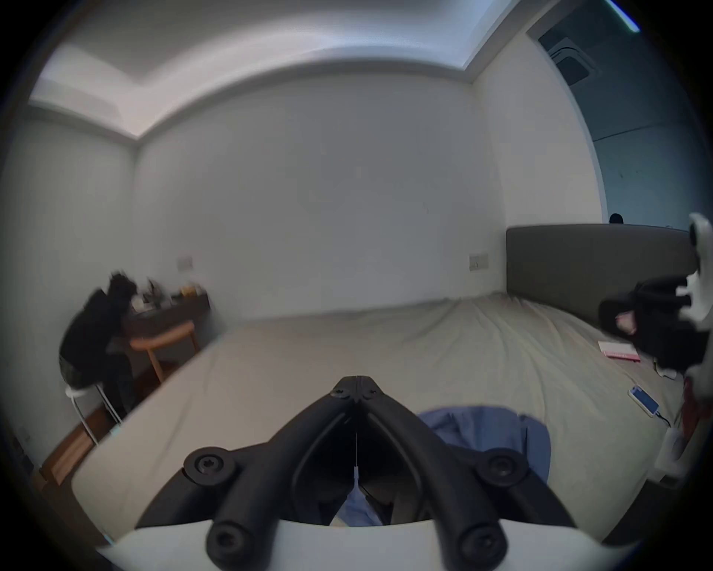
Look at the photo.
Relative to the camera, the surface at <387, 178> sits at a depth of 1.25 metres.
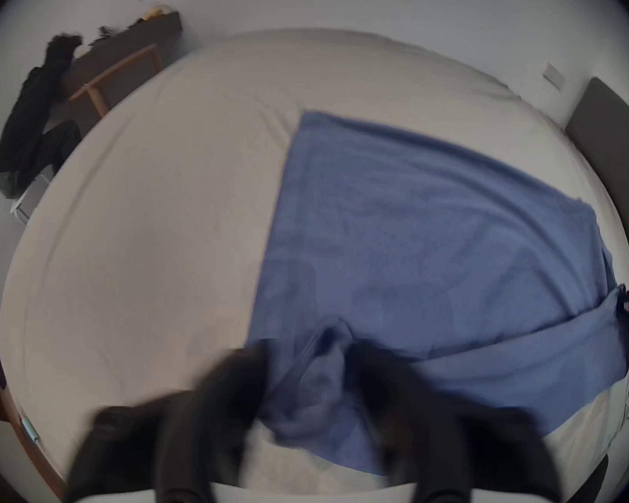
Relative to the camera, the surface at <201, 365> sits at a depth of 0.13 metres.
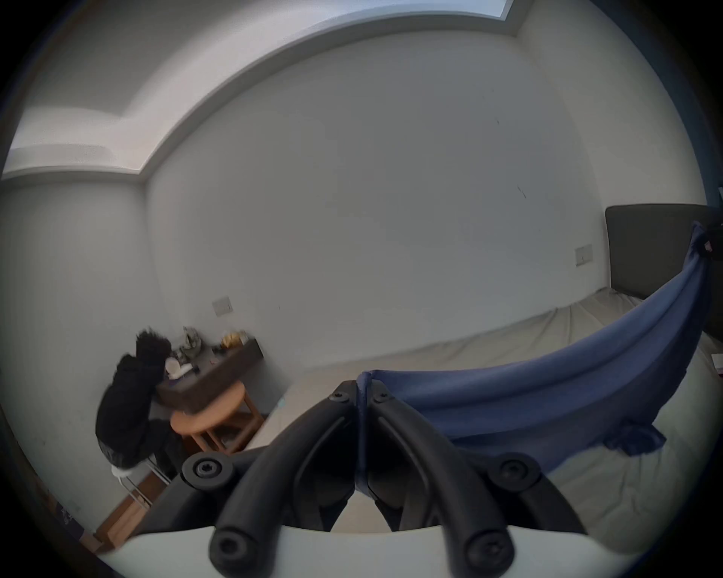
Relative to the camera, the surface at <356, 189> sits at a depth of 0.91 metres.
